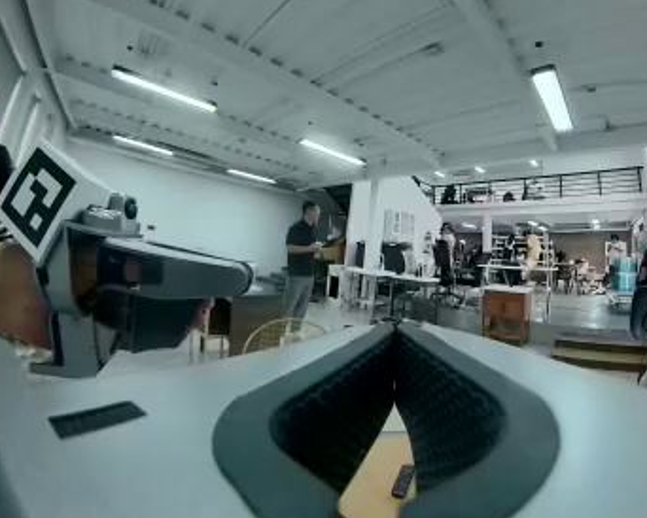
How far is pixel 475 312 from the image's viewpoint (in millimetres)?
4098

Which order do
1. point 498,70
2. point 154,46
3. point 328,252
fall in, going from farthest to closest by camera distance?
1. point 328,252
2. point 154,46
3. point 498,70

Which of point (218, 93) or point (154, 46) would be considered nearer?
point (154, 46)

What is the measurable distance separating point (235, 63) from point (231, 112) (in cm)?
171.7

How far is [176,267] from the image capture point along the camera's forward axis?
0.641 ft

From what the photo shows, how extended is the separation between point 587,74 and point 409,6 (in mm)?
1820

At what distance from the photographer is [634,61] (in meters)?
1.06

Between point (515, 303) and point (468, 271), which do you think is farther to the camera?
point (468, 271)

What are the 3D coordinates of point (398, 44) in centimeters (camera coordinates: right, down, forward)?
(54.4, -173.5, 182.3)

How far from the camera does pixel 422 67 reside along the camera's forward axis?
6.750 feet

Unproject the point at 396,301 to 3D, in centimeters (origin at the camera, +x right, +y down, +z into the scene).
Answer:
(128.4, 80.3, 516.3)

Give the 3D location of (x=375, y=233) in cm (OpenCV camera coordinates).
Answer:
(99.8, -47.6, 551.1)

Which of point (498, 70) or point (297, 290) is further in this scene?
point (297, 290)

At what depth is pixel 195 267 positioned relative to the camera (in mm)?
203

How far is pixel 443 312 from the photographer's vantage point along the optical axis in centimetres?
450.0

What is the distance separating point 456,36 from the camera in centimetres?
156.1

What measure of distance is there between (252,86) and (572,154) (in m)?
4.21

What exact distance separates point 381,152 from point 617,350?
454.6 cm

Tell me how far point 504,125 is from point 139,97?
4.90 m

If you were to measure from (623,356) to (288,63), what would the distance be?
15.756 ft

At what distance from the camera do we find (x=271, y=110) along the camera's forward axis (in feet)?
11.62

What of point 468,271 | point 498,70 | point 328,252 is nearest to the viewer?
point 498,70

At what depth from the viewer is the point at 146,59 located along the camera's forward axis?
2516 millimetres
